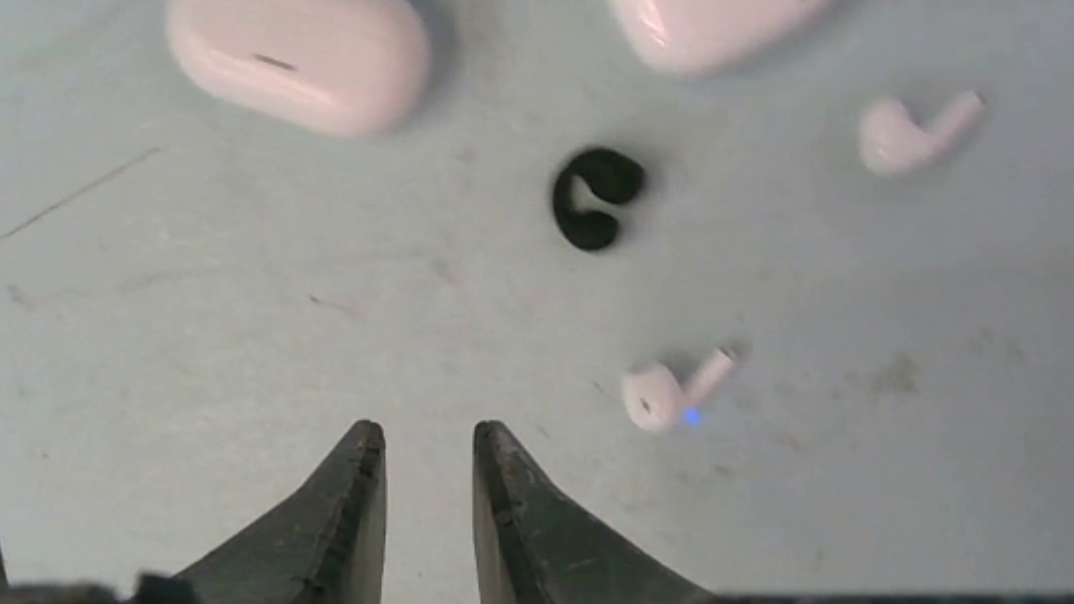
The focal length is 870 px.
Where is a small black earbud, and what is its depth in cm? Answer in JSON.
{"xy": [614, 180], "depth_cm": 22.1}
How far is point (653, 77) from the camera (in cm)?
22.6
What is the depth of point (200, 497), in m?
0.259
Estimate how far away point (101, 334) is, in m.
0.253
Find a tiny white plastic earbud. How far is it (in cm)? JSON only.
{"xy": [663, 403], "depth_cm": 22.9}
